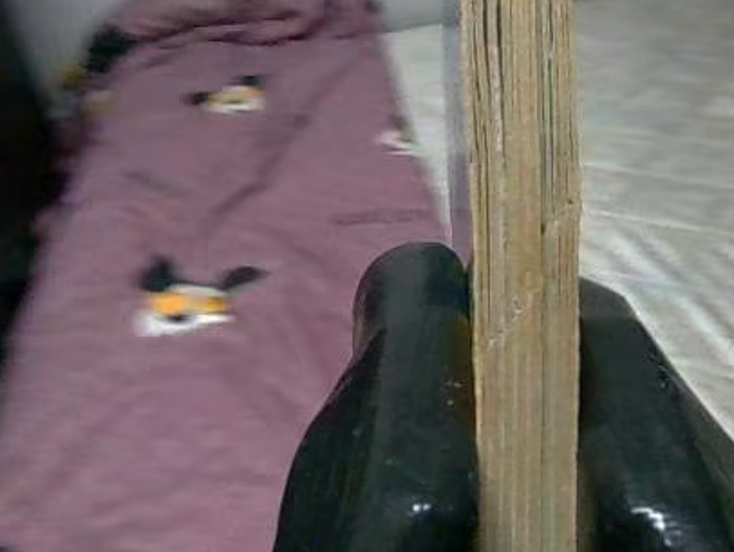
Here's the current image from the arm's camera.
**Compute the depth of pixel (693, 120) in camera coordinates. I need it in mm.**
904 millimeters.

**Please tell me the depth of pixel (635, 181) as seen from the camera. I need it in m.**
0.808 meters.

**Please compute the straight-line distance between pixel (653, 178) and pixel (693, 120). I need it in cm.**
16.0 centimeters.

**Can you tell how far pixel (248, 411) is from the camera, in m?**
0.598 meters.

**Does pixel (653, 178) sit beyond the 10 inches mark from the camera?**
Yes.

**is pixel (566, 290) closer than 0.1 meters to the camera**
Yes.

